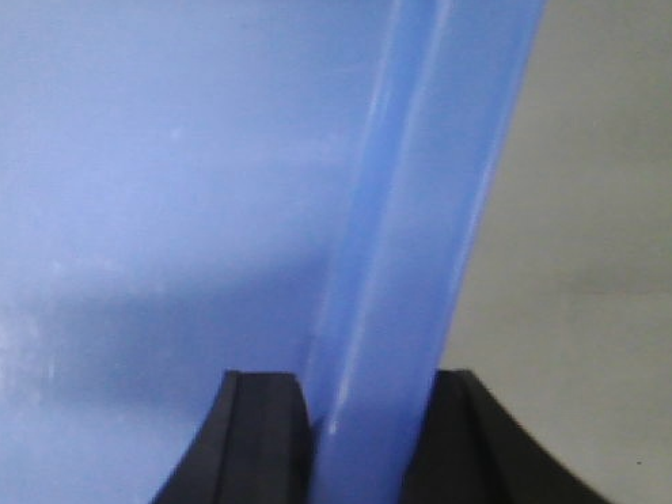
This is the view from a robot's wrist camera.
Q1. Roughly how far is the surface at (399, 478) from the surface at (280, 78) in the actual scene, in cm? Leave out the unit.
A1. 9.0

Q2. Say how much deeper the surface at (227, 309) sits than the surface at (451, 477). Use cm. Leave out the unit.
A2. 7.0

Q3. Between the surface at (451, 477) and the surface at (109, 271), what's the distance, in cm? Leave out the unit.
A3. 9.6

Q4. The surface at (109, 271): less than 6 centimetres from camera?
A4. No.

